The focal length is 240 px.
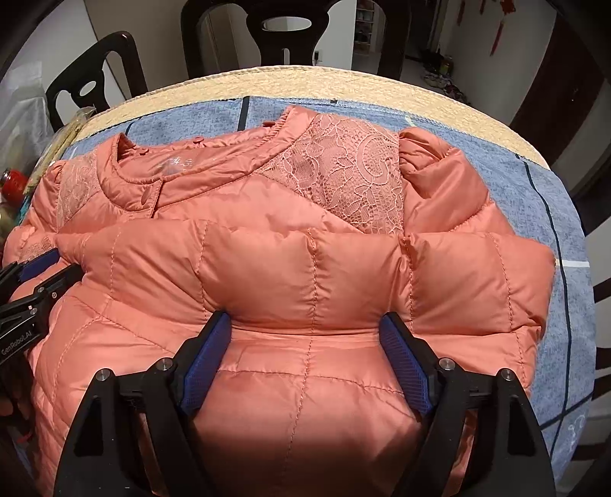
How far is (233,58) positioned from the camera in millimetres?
564

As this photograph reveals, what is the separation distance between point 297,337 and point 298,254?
0.038 metres

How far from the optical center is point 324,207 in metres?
0.119

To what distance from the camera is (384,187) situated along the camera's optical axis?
122 millimetres

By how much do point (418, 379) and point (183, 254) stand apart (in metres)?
0.110

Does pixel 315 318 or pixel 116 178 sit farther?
pixel 116 178

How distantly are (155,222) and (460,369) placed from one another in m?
0.153

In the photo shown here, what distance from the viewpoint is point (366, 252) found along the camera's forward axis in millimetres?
102

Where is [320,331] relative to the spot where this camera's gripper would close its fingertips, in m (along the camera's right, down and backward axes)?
(0.006, -0.002, 0.025)

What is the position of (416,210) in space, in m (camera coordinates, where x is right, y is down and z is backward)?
(0.061, -0.025, -0.116)

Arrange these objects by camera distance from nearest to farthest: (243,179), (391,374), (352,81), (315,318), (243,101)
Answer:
1. (391,374)
2. (315,318)
3. (243,179)
4. (243,101)
5. (352,81)

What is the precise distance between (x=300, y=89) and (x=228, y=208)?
19.6 cm

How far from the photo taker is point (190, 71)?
308 mm

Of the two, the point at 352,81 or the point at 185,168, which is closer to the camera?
the point at 185,168

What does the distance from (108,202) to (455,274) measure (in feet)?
0.791

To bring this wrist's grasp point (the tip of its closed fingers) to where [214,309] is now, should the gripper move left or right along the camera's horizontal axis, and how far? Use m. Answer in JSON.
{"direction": "left", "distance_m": 0.044}

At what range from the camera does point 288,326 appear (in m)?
0.104

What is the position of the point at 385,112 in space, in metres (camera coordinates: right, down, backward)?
(0.081, -0.144, -0.194)

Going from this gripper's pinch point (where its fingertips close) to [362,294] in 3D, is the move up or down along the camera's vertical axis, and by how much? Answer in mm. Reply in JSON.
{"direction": "up", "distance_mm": 20}

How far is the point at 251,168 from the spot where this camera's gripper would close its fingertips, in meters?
0.096

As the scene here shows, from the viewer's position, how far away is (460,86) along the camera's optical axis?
1519mm

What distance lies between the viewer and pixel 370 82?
23.4cm

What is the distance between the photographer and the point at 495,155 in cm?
17.9

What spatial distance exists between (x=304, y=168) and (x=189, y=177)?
0.076m

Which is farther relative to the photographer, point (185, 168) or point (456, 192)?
point (185, 168)

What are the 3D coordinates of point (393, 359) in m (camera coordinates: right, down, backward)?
(0.036, 0.042, -0.084)

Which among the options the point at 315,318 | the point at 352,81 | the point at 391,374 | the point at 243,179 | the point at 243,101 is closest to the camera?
the point at 391,374
